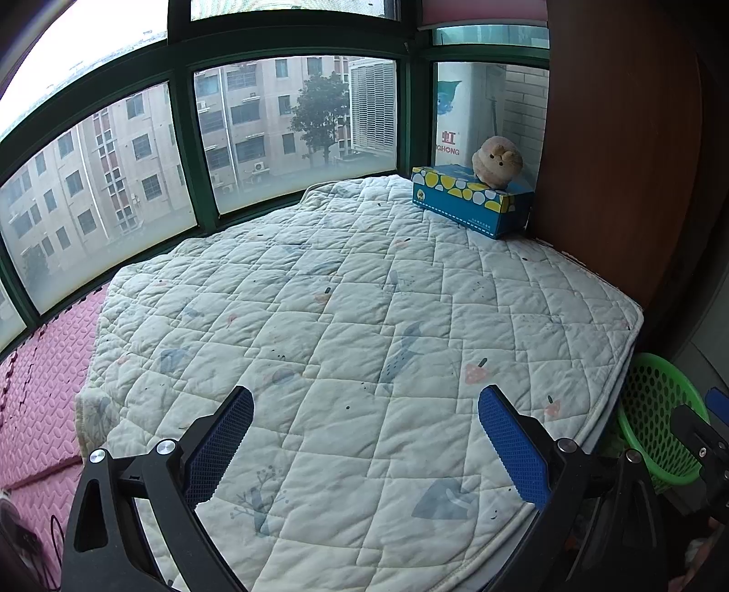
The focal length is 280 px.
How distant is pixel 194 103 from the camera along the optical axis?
0.390 m

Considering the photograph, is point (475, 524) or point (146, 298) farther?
point (146, 298)

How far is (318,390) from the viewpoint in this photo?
0.259 metres

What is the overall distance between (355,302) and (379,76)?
0.700m

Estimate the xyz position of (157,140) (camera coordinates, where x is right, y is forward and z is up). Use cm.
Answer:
(-45.2, 40.3, 37.0)

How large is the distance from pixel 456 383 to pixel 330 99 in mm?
720

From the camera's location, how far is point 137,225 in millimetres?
477

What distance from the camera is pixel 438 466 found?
19.5 centimetres

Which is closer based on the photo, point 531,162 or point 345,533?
point 345,533

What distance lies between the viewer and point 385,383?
263 millimetres

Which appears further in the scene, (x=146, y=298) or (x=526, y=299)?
(x=146, y=298)

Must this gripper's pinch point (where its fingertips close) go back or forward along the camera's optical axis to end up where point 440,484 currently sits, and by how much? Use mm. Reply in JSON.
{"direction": "forward", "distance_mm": 52}

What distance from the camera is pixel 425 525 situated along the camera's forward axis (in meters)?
0.158

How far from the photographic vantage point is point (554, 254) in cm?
42.7

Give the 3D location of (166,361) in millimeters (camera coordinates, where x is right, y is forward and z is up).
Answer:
(-246, 284, -64)

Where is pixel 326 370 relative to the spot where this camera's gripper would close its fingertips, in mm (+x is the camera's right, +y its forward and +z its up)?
(-37, 148, -27)

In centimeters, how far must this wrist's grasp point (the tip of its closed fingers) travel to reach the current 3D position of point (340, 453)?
11.8

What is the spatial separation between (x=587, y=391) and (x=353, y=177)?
76.4 cm

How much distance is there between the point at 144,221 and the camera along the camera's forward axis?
483 millimetres

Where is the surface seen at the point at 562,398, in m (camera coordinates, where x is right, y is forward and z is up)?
(0.203, 0.224, -0.090)

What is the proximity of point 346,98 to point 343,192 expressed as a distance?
0.933 feet

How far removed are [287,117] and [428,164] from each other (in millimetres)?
467

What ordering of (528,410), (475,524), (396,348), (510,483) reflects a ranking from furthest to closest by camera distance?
1. (396,348)
2. (528,410)
3. (510,483)
4. (475,524)

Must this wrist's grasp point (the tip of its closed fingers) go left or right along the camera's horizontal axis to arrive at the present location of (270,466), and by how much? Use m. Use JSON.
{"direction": "left", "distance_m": 0.078}

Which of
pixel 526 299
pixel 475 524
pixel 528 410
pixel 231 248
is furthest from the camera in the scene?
pixel 231 248

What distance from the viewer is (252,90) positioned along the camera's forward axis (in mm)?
461

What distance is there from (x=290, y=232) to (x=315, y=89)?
0.407 metres
